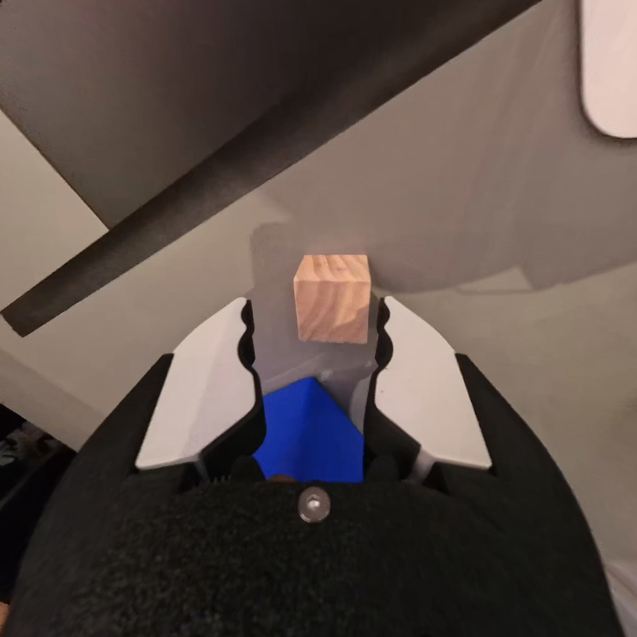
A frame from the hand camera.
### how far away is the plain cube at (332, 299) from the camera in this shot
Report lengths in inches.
5.4

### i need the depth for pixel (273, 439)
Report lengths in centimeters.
17.5

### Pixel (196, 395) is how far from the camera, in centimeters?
7.5

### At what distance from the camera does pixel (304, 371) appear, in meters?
0.220

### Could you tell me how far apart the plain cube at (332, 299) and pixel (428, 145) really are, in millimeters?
89

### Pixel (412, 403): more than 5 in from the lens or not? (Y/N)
N

